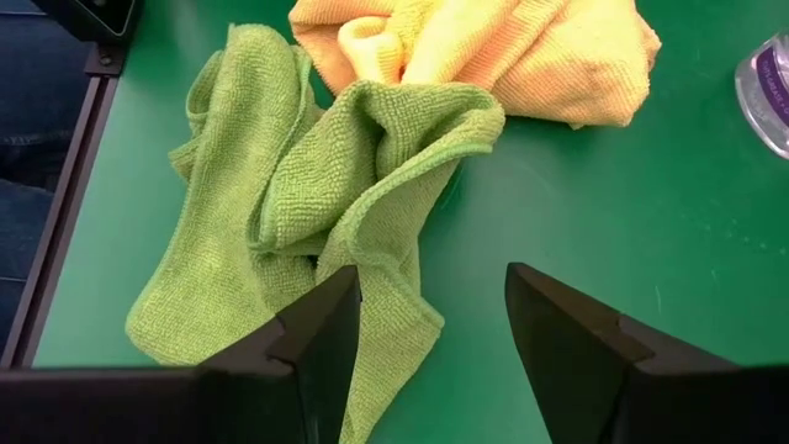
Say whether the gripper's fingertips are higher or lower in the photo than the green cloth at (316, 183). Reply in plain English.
The gripper's fingertips are lower in the photo.

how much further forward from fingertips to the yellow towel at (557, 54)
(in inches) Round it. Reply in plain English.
In the gripper's forward direction, the gap from the tips to the yellow towel measures 5 inches.

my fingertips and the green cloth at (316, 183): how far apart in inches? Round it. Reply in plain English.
Measured from the fingertips, the green cloth is 3 inches away.

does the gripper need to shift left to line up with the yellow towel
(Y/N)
N

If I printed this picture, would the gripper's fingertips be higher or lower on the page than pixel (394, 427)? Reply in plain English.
The gripper's fingertips are higher in the picture.

